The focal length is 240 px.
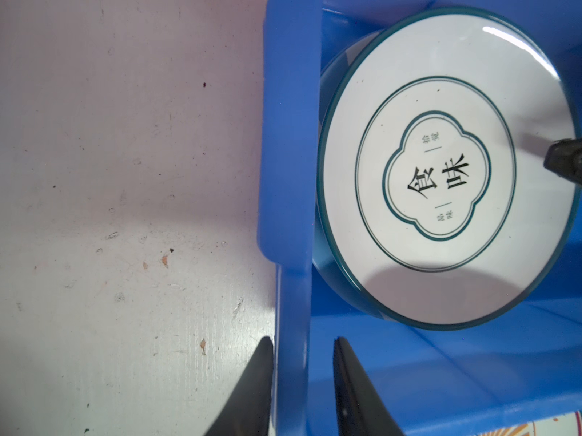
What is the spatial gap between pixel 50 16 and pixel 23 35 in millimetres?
18

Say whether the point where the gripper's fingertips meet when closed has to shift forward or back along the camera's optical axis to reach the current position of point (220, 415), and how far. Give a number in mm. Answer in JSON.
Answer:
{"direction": "back", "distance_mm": 33}

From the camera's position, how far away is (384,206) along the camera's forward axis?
16.9cm

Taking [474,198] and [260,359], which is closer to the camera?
[260,359]

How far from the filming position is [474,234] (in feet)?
0.589

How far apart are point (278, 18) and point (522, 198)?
0.212m

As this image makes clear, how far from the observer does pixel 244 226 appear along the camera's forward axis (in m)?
0.179

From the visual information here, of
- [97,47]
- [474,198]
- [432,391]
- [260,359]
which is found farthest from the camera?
[474,198]

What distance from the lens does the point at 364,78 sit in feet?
0.484

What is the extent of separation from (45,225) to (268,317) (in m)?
0.152

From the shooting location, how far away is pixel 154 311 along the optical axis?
0.172 metres

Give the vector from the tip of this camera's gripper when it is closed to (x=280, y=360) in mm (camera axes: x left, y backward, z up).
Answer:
(8, 6, 2)

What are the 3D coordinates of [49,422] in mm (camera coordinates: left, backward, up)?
(153, -165, -122)

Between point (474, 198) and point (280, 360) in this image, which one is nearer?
point (280, 360)

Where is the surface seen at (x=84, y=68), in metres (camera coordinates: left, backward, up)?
(0.126, -0.155, 0.086)

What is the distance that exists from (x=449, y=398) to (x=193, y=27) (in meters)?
0.252

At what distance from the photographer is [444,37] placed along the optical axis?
5.94 inches

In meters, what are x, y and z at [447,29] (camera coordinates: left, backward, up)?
(-0.100, -0.149, 0.113)

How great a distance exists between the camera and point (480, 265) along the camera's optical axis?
0.588ft

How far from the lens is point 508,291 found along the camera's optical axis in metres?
0.172

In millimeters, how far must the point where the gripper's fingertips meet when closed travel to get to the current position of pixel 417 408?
67

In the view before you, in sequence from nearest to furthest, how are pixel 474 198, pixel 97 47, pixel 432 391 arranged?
pixel 432 391
pixel 97 47
pixel 474 198

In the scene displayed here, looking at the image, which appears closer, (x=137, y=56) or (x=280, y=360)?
(x=280, y=360)

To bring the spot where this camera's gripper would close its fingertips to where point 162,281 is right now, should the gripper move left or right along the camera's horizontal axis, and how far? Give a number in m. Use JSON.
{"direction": "left", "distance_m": 0.091}

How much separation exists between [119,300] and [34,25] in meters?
0.162

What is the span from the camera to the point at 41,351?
0.531 ft

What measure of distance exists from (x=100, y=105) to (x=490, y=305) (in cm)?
29.1
